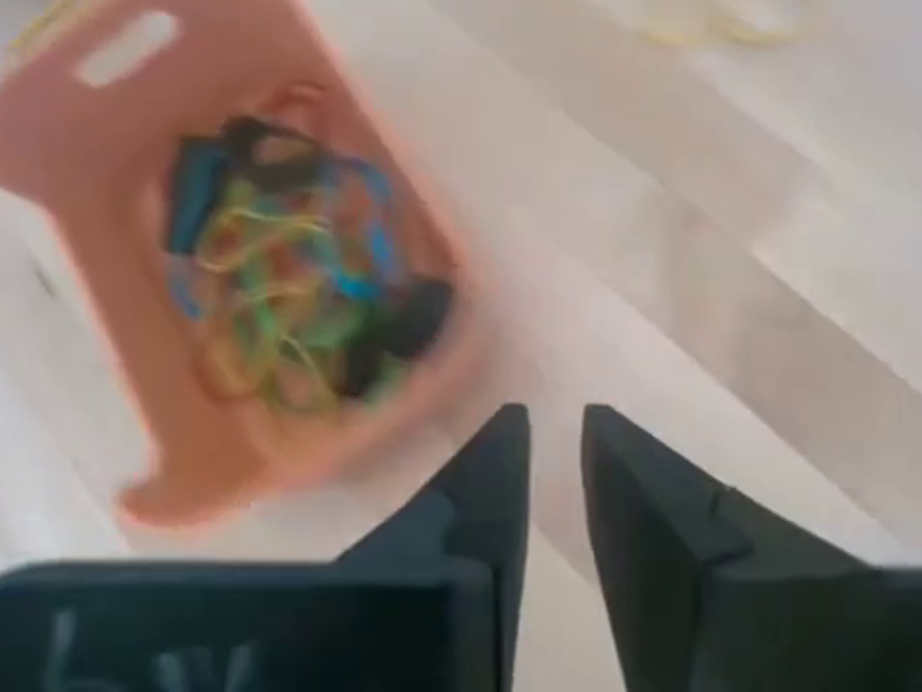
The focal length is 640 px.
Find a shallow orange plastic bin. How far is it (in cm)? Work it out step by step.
Pixel: (73, 140)
Opposite edges: (89, 293), (402, 158)
Size in the image = √((402 − 89)² + (293 − 158)²) = 341 px
Physical size ≈ 14.3 cm
Depth = focal length × physical size / size in the image = 640 × 14.3 / 341 = 26.8 cm
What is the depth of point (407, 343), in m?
0.266
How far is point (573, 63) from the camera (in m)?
0.293
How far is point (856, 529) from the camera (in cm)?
23.2
